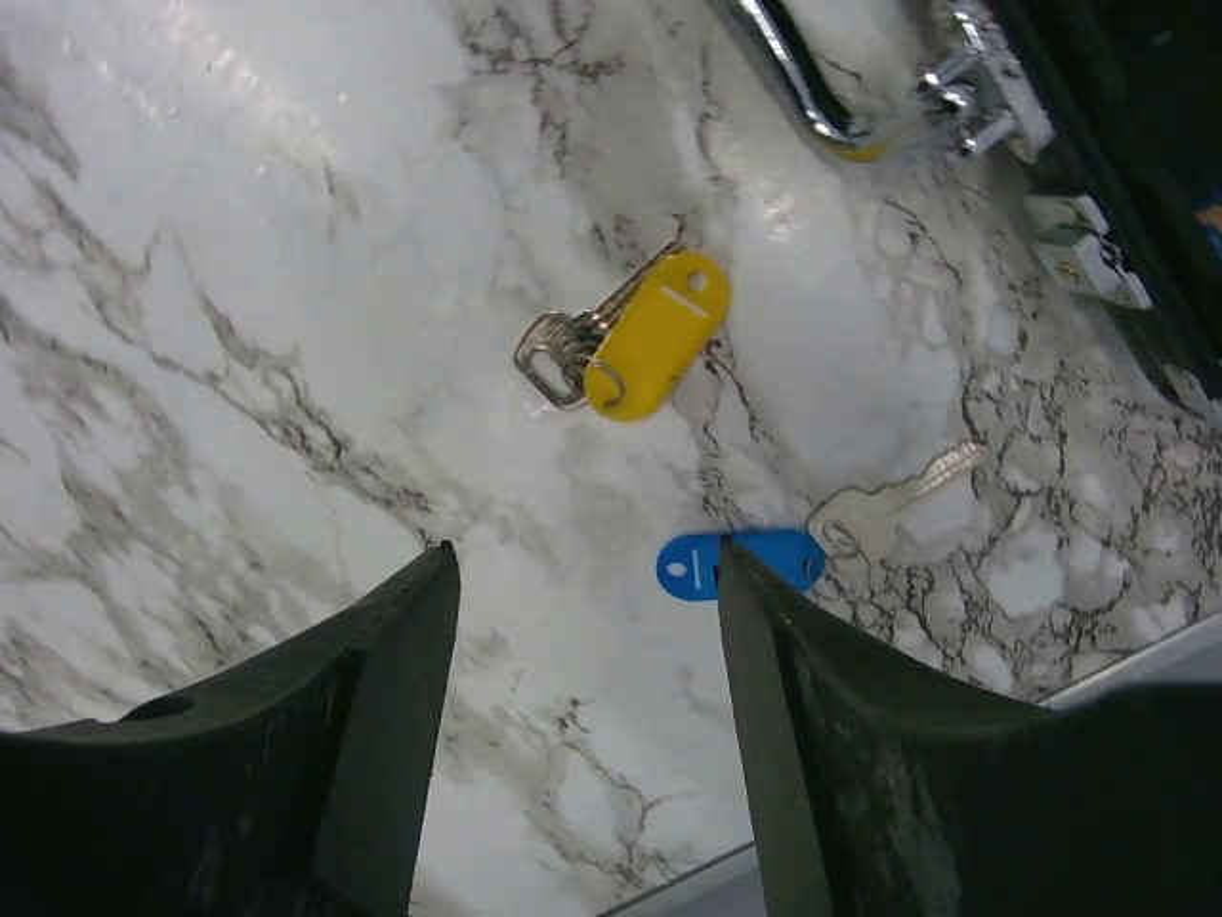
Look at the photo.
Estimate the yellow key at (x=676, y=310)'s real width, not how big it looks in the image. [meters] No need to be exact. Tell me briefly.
Looks like 0.02 m.

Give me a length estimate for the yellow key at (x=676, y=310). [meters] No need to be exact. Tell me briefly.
Around 0.05 m, longest side.

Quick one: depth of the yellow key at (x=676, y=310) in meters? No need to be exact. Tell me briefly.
Estimated at 0.19 m.

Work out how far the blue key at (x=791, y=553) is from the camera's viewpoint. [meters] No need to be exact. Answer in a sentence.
I'd say 0.22 m.

